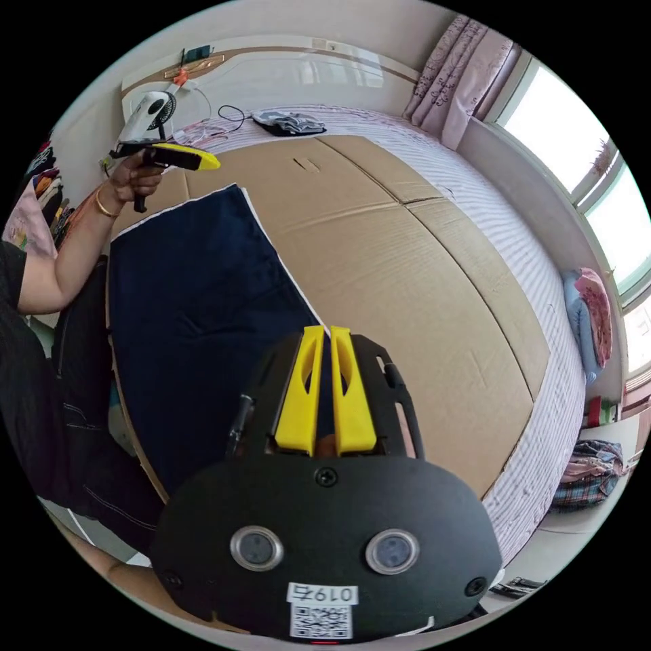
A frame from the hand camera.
> Which object lies further away from the lens, the point at column 296, row 168 or the point at column 212, row 227?
point at column 296, row 168
> distance camera the point at column 365, row 181
Use inches. Digits only.
22.8
> Find the distance between the point at column 436, row 403 and the camera. Use inches. Digits only.
13.8
> Which one is farther, camera-wise: the point at column 382, row 333 or the point at column 331, row 156?
point at column 331, row 156
